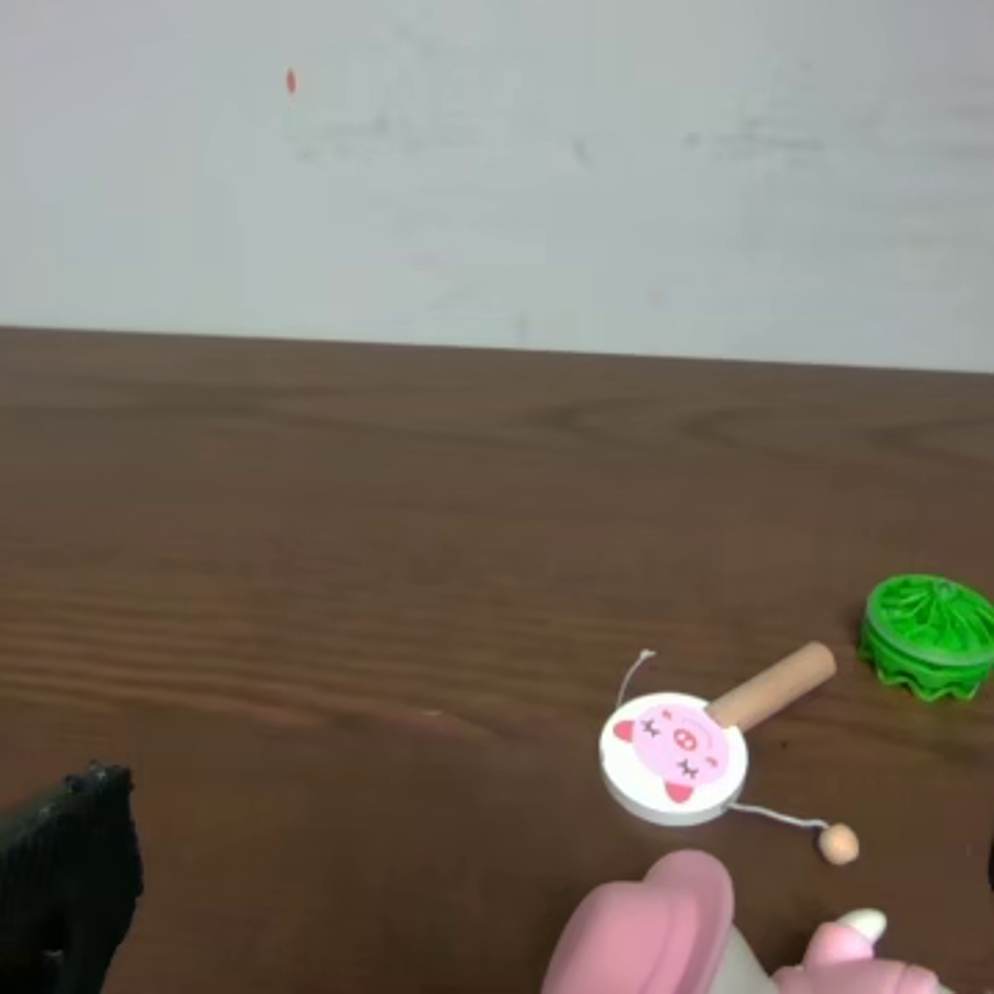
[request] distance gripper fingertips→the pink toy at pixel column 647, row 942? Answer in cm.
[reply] 12.6 centimetres
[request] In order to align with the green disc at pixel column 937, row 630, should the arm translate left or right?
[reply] right
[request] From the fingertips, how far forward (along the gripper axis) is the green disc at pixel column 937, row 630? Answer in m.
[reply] 0.213 metres
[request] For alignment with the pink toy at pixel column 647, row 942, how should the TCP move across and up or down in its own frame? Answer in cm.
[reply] right: 2.1 centimetres, then down: 10.6 centimetres
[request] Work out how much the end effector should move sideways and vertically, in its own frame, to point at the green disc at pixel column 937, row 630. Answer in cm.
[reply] right: 14.5 centimetres, then down: 12.2 centimetres
